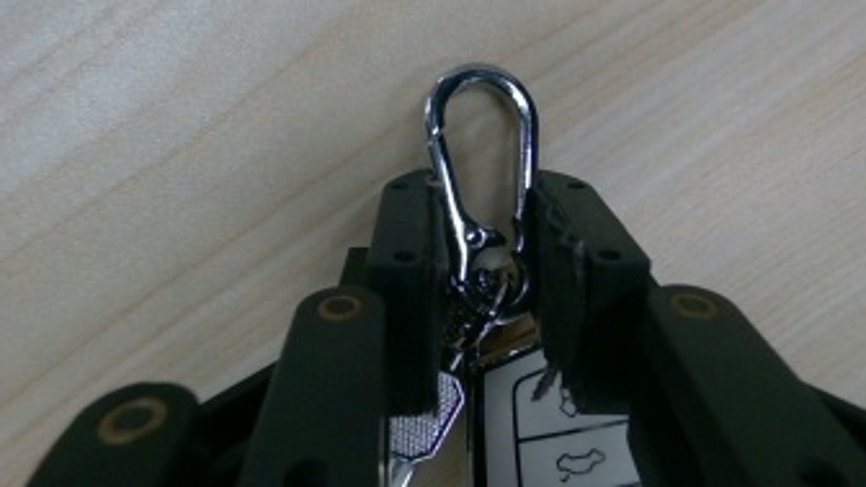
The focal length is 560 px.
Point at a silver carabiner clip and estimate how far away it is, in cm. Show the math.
Position in the image: (478, 235)
Endpoints: (481, 65), (481, 310)
Size in the image = 310 - 65 = 245 px
Physical size ≈ 4.3 cm
Depth = focal length × physical size / size in the image = 560 × 4.3 / 245 = 9.8 cm
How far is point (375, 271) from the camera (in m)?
0.070
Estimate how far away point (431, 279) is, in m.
0.073
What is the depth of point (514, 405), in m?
0.086
